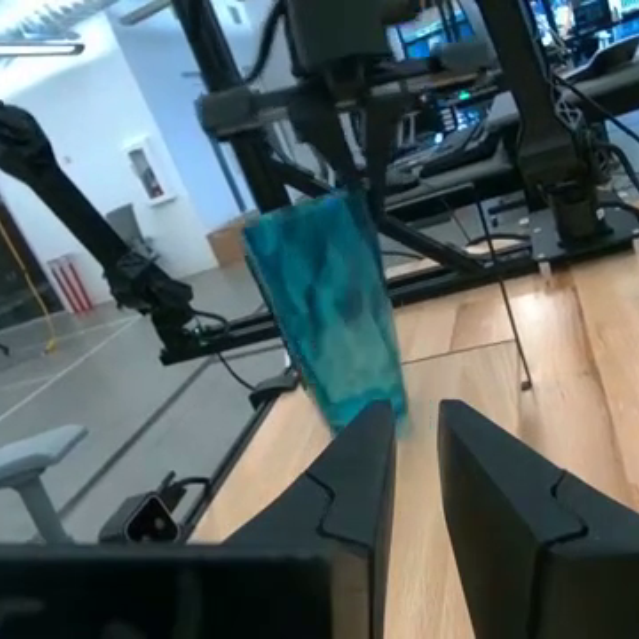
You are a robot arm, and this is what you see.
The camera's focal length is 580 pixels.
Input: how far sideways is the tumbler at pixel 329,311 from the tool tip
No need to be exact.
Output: 4cm to the left.
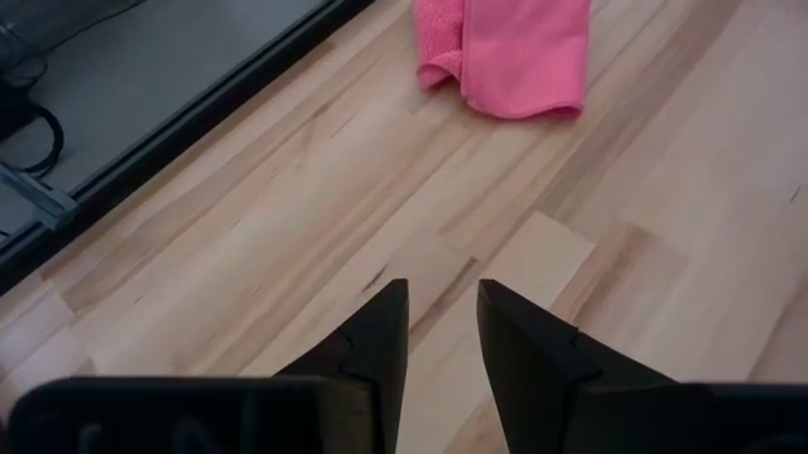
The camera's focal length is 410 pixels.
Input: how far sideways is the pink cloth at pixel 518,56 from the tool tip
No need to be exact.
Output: 7cm to the right.
